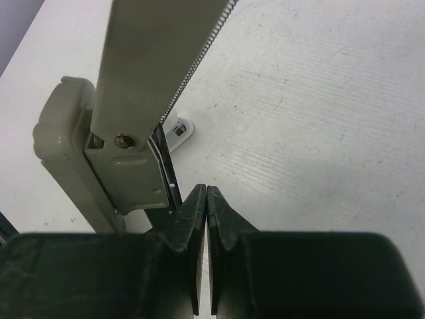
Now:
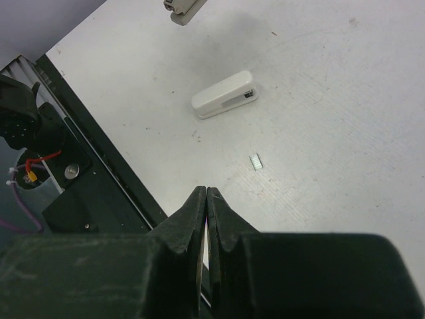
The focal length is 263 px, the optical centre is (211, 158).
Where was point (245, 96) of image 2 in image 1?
[176, 133]
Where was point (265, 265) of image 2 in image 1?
on the gripper
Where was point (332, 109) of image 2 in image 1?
[302, 108]
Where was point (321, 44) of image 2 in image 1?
[256, 22]
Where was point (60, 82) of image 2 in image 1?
out of view
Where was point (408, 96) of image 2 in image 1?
[411, 46]
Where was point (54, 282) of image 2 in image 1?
on the gripper
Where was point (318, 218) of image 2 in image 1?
hidden
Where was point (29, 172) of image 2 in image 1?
out of view
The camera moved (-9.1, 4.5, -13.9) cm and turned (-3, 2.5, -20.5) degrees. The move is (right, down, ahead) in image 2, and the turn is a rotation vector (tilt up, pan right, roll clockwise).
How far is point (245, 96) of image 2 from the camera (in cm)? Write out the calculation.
In image 1: (176, 133)
Lens distortion: small
Corrected for the turn = (176, 133) rotated by (3, -2.5, 20.5) degrees = (178, 106)
Shift in x = 178 − 245 = -67 px
Pixels from centre = 178 − 211 = -33 px
Depth = (focal length × move right − pixels from centre × move ahead) ÷ shift = (263 × (-9.1) − (-33) × (-13.9)) ÷ (-67) = (-2393.3 − 458.7) ÷ (-67) = -2852 ÷ (-67) = 42.6 cm
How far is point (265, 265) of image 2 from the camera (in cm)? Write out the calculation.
In image 1: it moves with the camera, so can't triangulate
Estimated depth ≈ 3.1 cm
